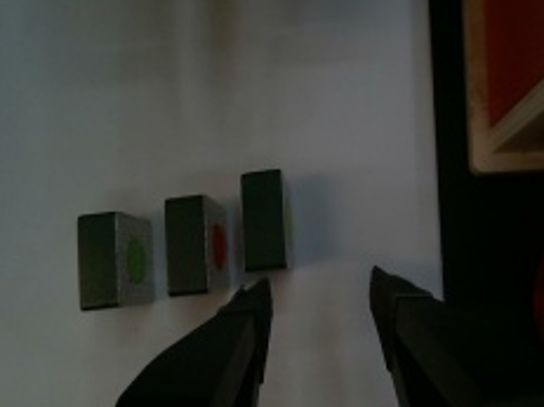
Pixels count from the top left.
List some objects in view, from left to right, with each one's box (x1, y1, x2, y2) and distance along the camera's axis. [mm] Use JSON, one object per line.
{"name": "dark green block", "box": [78, 212, 153, 311], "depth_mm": 180}
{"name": "dark green block", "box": [165, 195, 228, 296], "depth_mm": 178}
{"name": "red round object", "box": [212, 226, 226, 271], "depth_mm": 194}
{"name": "dark green block", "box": [240, 169, 290, 273], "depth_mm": 176}

